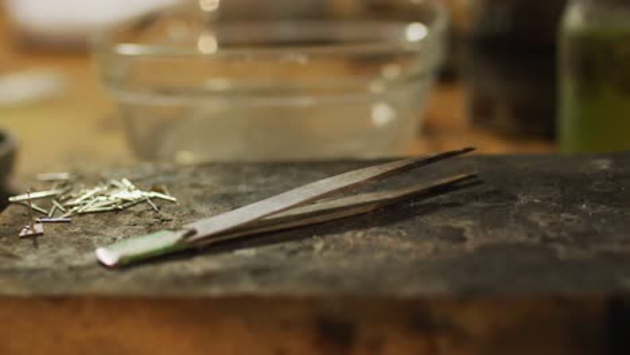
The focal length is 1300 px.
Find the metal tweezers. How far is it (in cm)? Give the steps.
Pixel: (284, 210)
Opposite edges: (98, 258), (473, 148)
Span in pixels = √((473 - 98)² + (258 - 148)²) = 391 px
Real span ≈ 12.7 cm
Distance = focal length × real span / span in pixels = 1300 × 12.7 / 391 = 42.2 cm
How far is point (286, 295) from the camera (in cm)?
37.6
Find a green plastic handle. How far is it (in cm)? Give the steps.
Pixel: (143, 248)
Opposite edges: (97, 258), (190, 231)
Span in pixels = √((190 - 97)² + (258 - 231)²) = 97 px
Real span ≈ 3.0 cm
Distance = focal length × real span / span in pixels = 1300 × 3.0 / 97 = 40.2 cm
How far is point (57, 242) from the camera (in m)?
0.425
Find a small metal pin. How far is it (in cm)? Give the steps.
Pixel: (35, 195)
Opposite edges: (10, 199), (62, 191)
Span in pixels = √((62 - 10)² + (199 - 191)²) = 53 px
Real span ≈ 1.9 cm
Distance = focal length × real span / span in pixels = 1300 × 1.9 / 53 = 46.6 cm
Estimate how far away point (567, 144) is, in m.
0.631
